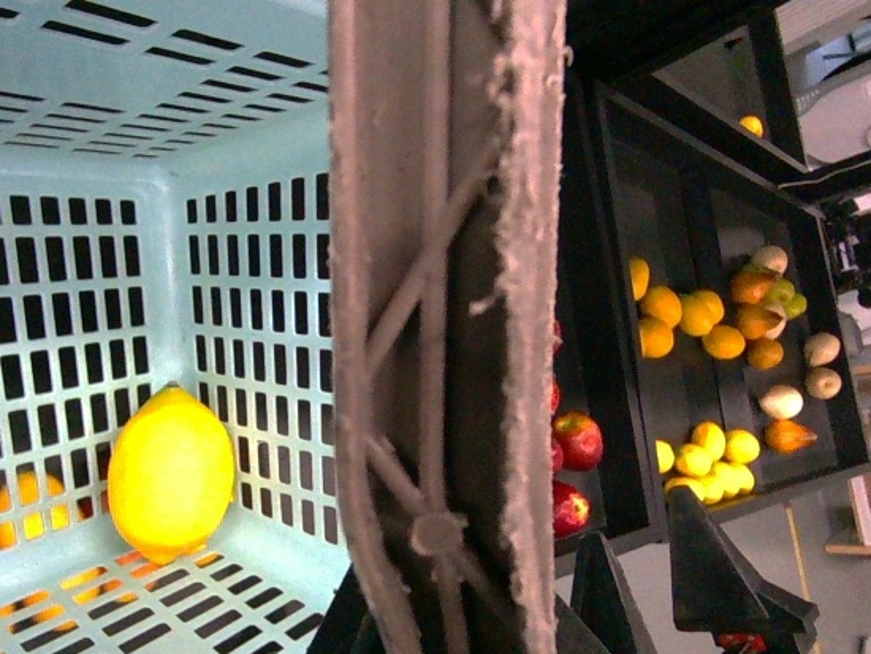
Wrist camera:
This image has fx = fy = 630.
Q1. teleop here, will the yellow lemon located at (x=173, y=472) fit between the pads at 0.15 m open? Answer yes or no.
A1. yes

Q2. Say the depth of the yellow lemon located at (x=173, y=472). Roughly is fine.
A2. 32 cm

